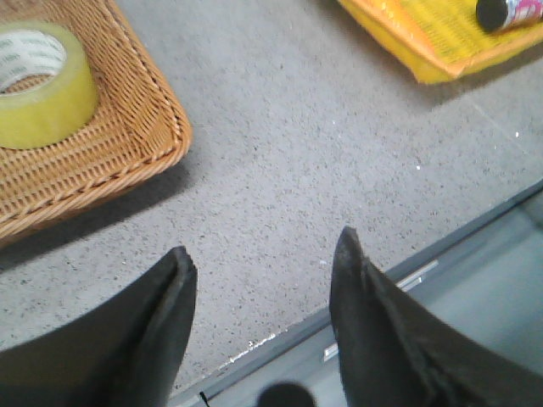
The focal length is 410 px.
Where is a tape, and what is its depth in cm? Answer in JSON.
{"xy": [40, 114], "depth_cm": 34.0}
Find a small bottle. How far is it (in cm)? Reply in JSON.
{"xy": [496, 14], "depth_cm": 47.4}
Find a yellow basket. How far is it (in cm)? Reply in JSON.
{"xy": [436, 37], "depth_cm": 48.9}
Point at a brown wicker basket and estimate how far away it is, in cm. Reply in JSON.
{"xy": [138, 133], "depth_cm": 37.6}
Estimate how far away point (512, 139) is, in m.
0.422
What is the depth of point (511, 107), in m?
0.445
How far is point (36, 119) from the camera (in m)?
0.340
